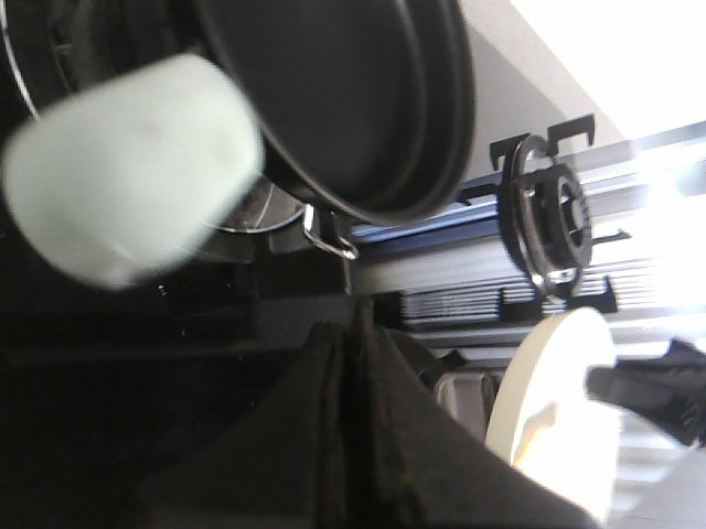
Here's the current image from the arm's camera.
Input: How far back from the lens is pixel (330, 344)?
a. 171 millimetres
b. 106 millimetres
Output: b
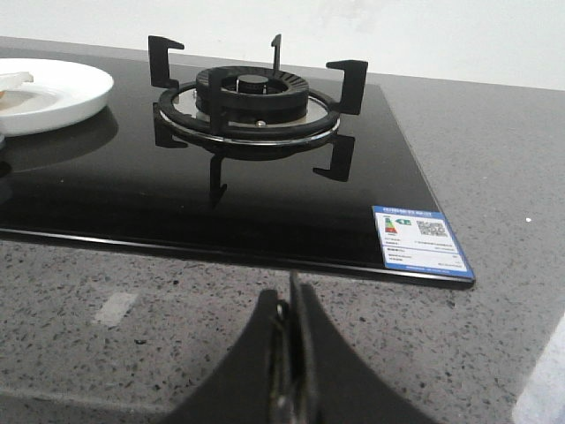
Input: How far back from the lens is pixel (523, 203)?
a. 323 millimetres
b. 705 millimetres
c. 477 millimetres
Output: a
